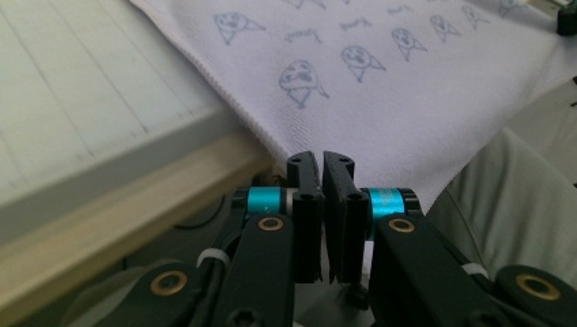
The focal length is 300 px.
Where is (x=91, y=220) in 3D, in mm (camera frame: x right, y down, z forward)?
(-72, 21, 107)

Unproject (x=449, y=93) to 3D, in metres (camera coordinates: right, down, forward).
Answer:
(0.106, -0.046, 0.194)

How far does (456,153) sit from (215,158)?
13.6 centimetres

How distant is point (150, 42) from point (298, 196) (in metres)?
0.122

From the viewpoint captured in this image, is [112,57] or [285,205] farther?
[112,57]

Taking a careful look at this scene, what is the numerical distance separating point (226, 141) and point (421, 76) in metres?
0.139

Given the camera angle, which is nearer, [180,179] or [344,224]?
[344,224]

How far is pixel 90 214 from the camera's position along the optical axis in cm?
10.8

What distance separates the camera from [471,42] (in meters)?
0.238

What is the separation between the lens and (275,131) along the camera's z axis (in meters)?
0.130

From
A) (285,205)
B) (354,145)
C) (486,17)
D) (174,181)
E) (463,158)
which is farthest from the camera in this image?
(486,17)

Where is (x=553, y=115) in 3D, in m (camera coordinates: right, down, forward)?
(1.192, -0.218, 1.321)

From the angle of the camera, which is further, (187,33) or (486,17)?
(486,17)

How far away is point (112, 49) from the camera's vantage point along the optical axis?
140mm

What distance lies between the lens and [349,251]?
8.0 centimetres

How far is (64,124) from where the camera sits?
0.112 m

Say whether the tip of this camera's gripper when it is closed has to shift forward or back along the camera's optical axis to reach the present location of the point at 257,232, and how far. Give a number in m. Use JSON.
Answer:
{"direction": "back", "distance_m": 0.047}

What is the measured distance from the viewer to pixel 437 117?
6.97 inches

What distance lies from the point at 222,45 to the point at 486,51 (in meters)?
0.213

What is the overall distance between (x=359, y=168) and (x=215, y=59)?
0.287 feet

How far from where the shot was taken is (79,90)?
0.401 feet

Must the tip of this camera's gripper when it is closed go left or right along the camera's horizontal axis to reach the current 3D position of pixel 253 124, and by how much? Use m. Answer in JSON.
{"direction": "left", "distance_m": 0.024}

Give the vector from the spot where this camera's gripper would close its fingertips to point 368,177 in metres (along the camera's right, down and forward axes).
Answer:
(0.026, -0.001, 0.020)

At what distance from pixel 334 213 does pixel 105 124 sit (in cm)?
9.5

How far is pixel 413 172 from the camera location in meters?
0.151

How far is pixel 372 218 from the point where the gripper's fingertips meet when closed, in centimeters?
3.7

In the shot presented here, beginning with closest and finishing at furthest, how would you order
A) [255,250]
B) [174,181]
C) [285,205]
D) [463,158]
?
[255,250], [285,205], [174,181], [463,158]
